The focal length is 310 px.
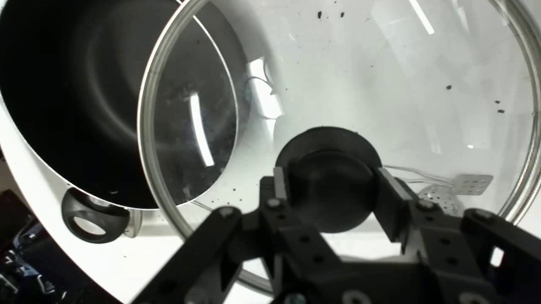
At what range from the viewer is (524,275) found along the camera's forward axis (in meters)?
0.100

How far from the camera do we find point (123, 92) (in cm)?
40.7

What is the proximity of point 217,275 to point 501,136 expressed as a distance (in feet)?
1.171

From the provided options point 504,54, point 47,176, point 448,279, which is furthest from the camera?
point 47,176

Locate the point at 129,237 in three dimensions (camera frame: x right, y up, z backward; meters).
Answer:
(-0.232, -0.139, -0.509)

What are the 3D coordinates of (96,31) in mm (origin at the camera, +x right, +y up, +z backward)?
(-210, 146, -373)

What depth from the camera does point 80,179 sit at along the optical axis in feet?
1.174

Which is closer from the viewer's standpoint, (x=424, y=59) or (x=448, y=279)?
(x=448, y=279)

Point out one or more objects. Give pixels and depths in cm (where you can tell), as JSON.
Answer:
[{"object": "clear lid", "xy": [359, 85]}, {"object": "pot", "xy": [76, 106], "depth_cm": 40.0}]

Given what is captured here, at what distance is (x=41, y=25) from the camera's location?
0.339 meters

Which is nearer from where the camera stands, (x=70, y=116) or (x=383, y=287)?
(x=383, y=287)

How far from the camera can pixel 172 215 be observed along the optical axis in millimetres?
231

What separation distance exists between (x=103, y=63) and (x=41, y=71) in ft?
0.218

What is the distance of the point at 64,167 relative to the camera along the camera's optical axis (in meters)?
0.359

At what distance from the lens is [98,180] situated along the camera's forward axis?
0.369 metres

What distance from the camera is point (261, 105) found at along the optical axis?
381 millimetres

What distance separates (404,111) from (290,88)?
0.131m

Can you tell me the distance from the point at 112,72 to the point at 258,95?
19.1 centimetres
